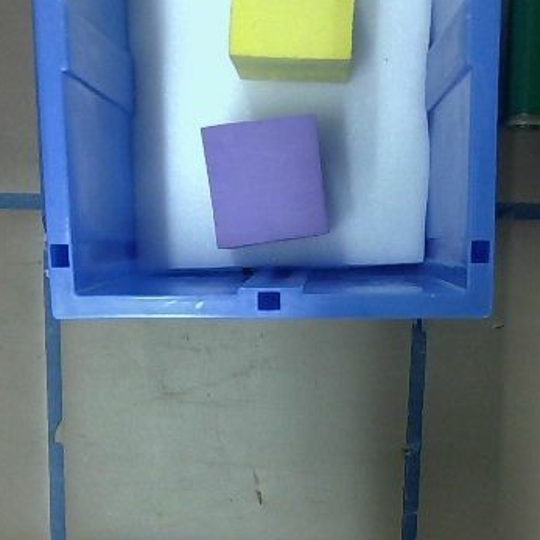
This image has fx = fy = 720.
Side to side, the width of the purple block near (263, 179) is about 5.7 centimeters.
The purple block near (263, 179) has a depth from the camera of 36.4 centimeters.
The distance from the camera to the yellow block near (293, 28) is 35.0 centimeters.
